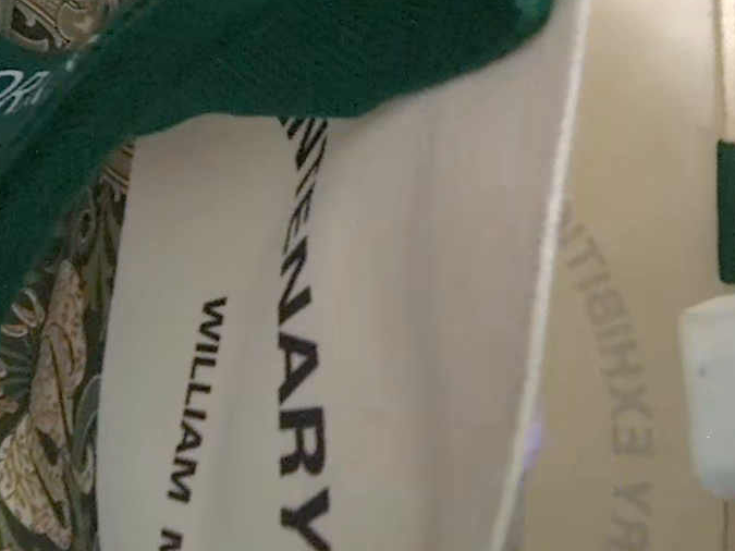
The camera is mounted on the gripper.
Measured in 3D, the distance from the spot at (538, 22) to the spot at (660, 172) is 18 cm.
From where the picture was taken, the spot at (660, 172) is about 23 cm away.
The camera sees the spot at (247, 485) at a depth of 11 cm.
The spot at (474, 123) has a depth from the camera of 8 cm.
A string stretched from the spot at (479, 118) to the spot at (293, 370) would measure 5 cm.
